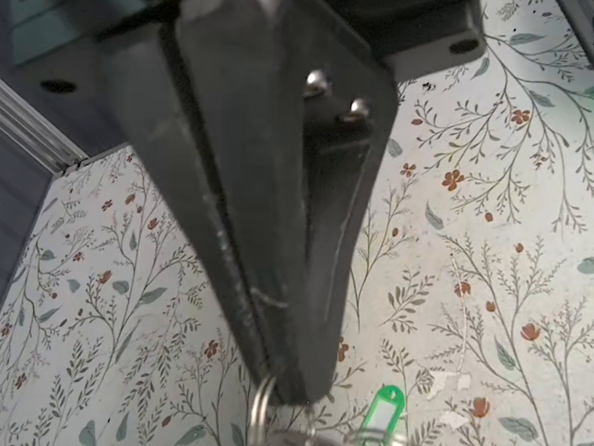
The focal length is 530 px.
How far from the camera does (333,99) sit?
0.12 m

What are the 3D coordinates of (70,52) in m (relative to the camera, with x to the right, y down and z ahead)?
(-0.047, -0.034, 0.117)

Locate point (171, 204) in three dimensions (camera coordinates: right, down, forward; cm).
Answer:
(-2.5, -0.4, 11.1)

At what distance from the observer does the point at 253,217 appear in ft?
0.34

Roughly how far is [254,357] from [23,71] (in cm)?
7.9

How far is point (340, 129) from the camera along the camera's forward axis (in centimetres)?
13.3

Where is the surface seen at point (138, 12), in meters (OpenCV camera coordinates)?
(-0.030, -0.038, 0.104)

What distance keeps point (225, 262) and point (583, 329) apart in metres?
0.29

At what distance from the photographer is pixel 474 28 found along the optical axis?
0.399 feet

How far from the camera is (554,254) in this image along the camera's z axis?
0.36 meters

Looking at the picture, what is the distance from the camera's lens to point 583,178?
14.75 inches

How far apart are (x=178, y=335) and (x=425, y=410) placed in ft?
0.82

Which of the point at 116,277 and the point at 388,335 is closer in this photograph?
the point at 388,335

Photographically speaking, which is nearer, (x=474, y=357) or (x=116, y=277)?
(x=474, y=357)

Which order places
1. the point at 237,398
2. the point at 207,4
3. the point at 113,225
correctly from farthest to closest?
the point at 113,225
the point at 237,398
the point at 207,4

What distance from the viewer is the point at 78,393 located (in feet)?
1.75

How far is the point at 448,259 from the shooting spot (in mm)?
398

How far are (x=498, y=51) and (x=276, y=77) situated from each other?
1.513 ft

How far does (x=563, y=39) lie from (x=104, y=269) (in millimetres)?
530

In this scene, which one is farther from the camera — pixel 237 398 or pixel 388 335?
pixel 237 398

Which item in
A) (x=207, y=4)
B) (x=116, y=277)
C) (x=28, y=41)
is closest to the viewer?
(x=207, y=4)

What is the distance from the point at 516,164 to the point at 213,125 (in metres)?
0.37

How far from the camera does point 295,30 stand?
0.316ft
